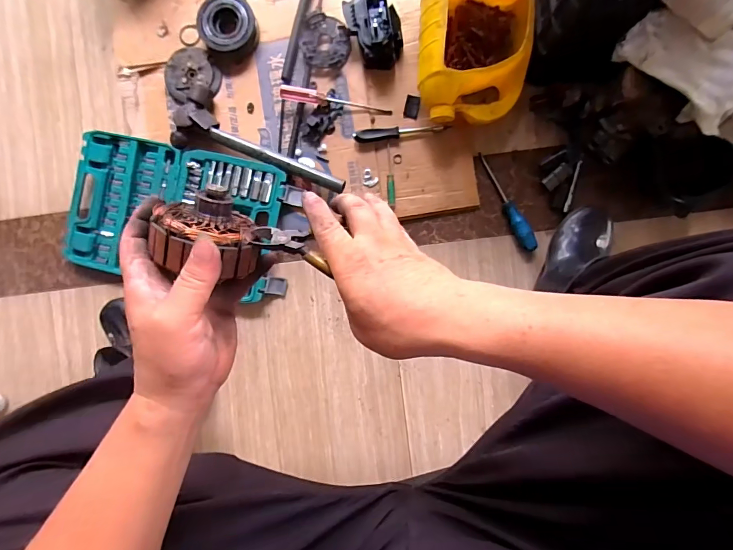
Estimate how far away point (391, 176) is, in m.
0.699
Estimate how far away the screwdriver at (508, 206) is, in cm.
70.3
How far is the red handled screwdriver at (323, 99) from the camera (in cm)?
70.4
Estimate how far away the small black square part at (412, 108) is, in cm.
70.5
